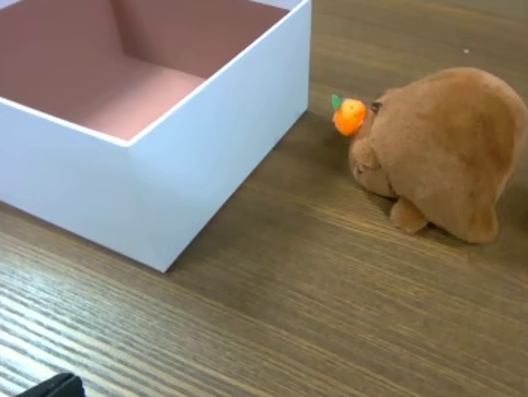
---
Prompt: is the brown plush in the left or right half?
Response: right

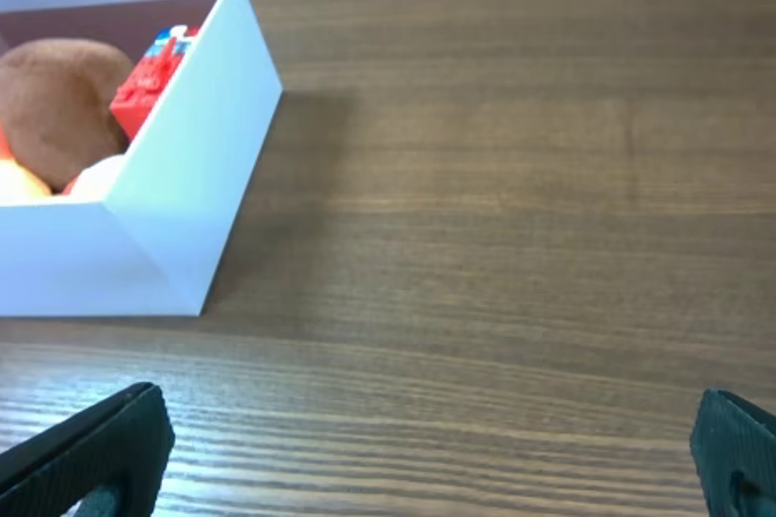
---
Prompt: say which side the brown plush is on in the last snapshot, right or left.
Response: left

